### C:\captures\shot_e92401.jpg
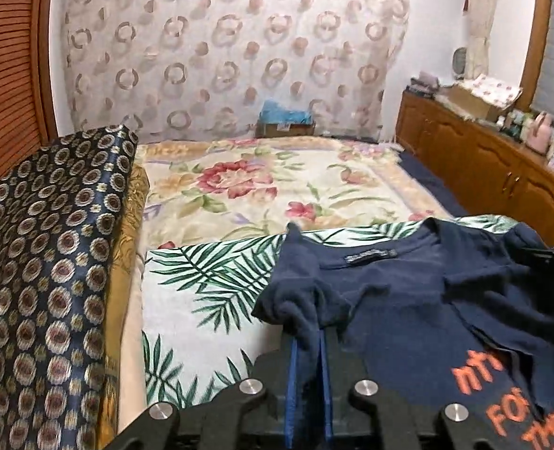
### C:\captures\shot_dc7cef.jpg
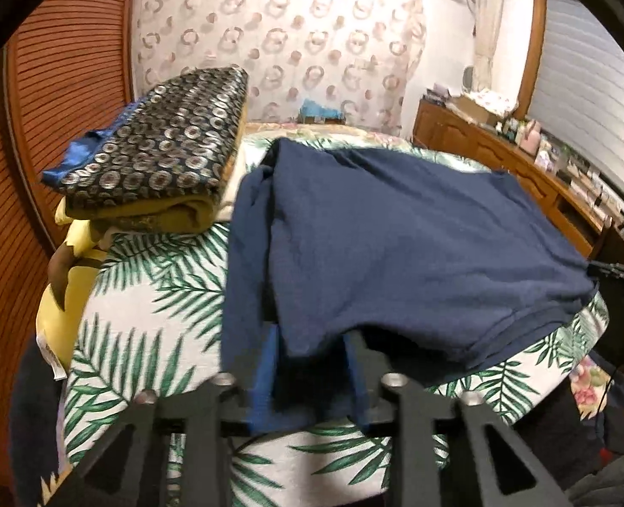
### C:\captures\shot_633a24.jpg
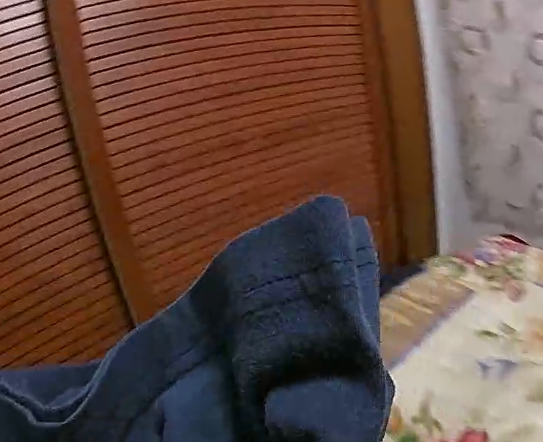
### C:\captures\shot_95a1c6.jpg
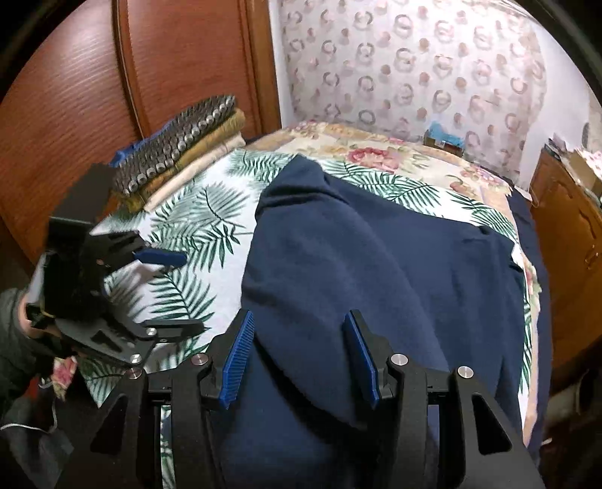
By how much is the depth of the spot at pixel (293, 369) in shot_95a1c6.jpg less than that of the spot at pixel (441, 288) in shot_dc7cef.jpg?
7 cm.
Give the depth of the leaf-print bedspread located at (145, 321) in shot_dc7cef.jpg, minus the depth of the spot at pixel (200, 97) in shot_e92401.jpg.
-165 cm.
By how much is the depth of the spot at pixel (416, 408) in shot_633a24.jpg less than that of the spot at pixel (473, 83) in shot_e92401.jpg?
73 cm.
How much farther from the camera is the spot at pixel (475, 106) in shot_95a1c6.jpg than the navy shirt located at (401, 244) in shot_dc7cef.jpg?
97 cm.
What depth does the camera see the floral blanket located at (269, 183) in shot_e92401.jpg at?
Approx. 100 cm.
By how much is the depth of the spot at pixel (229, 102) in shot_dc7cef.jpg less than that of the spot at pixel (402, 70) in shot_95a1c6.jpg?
104 cm.
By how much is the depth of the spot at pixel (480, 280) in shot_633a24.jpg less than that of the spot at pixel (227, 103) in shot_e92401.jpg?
66 cm.
